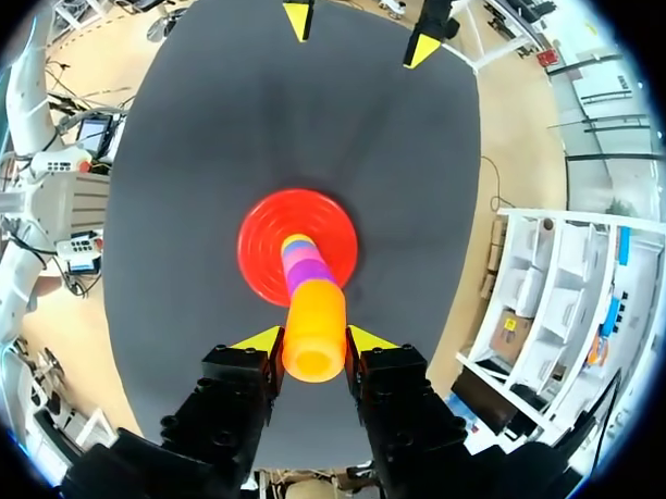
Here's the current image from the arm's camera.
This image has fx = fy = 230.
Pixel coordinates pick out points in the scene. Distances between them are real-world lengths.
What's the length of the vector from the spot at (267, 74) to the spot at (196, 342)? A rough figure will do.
46 cm
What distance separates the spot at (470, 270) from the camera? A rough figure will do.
133 cm
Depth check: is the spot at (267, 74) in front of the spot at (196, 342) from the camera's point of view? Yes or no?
yes
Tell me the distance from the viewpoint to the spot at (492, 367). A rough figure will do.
132 cm
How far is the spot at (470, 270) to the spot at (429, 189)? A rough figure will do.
125 cm
